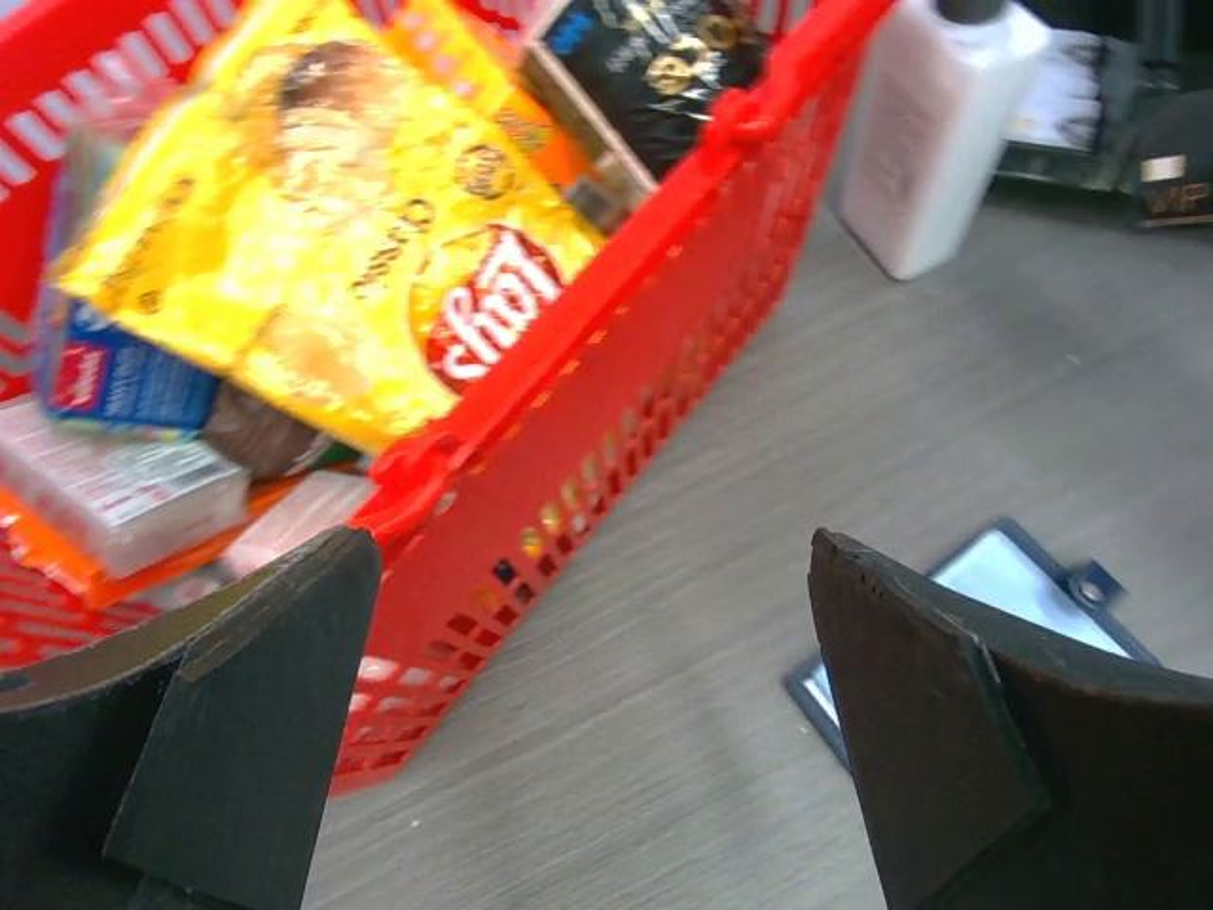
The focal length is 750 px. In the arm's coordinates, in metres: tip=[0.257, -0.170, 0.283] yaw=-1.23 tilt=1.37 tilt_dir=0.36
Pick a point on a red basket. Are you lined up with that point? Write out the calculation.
Red basket: at (486, 501)
Going straight down, the gripper lands at: (656, 738)
Error right in the image ≈ -0.050 m
Error up in the image ≈ 0.058 m
Image right, in the arm's axes = (cos(yaw), sin(yaw)) = (cos(-1.23), sin(-1.23)) = (0.334, -0.942)
Image up, in the arm's axes = (-sin(yaw), cos(yaw)) = (0.942, 0.334)
Move = error right × image right + error up × image up = -0.050 × (0.334, -0.942) + 0.058 × (0.942, 0.334) = (0.038, 0.066) m
Target = tip + move = (0.257, -0.170) + (0.038, 0.066) = (0.295, -0.104) m
Length of the move = √(0.038² + 0.066²) = 0.076 m
Lined up (within 0.02 m)? 0.076 ≥ 0.02, so no
